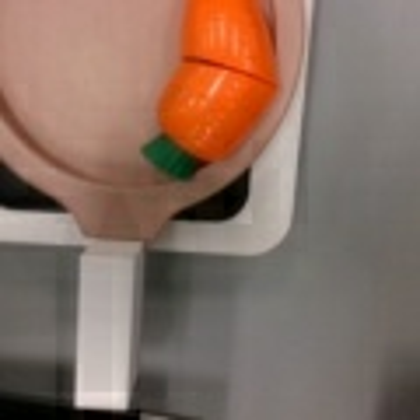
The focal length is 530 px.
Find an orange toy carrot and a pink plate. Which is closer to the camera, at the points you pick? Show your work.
Orange toy carrot: at (218, 89), depth: about 17.9 cm
Pink plate: at (78, 106), depth: about 21.8 cm
Comparison: 17.9 < 21.8
Closer to the camera: orange toy carrot
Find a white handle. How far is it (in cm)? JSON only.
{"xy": [106, 323], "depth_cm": 19.3}
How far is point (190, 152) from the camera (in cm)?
19.0
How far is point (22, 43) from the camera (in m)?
0.21
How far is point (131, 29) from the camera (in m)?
0.22
